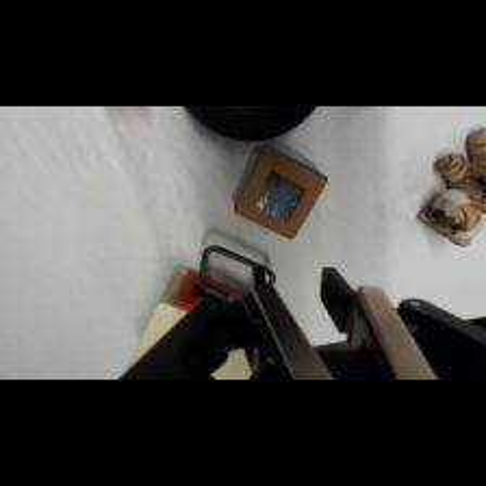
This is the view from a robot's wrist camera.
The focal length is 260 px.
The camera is 37 cm above the table.
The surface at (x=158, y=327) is 10 cm above the table.
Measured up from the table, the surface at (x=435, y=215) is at 3 cm.
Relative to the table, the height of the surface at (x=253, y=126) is 2 cm.
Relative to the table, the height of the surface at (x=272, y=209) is 4 cm.
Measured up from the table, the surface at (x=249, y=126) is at 2 cm.
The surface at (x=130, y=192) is 0 cm above the table.
